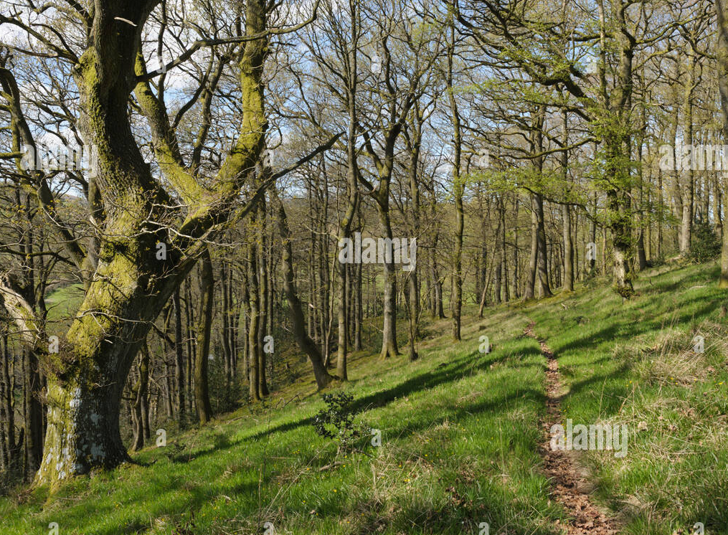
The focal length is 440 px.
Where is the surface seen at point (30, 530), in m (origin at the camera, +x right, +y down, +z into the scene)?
(-4.69, 3.71, 6.19)

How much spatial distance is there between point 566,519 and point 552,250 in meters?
45.1

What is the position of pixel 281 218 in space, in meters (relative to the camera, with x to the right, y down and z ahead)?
(-3.37, -1.99, 18.26)

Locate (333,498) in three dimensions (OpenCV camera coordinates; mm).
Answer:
(-297, 2288, 4272)

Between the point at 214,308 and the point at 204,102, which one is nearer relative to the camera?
the point at 204,102

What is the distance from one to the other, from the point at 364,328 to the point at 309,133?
2548 cm

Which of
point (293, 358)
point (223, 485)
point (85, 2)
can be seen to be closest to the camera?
point (223, 485)

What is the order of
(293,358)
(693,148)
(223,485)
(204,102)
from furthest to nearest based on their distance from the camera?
(293,358), (693,148), (204,102), (223,485)

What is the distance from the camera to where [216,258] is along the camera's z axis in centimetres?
1214

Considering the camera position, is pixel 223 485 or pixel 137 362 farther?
pixel 137 362

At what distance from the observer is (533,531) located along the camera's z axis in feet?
10.9

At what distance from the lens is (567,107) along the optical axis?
13.6m

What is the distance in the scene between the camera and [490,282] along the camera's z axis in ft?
133

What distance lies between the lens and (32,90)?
15333 millimetres

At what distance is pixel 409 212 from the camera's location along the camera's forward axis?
20.9 metres

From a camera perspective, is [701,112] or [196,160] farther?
[701,112]

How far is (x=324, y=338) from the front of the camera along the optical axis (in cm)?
2921

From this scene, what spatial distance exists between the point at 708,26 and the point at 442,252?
51.6 ft

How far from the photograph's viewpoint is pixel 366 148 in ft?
71.3

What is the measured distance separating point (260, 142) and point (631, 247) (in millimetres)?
11729

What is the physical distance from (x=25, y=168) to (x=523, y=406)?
12999mm

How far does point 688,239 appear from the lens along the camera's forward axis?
73.1 ft

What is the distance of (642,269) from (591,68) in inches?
457
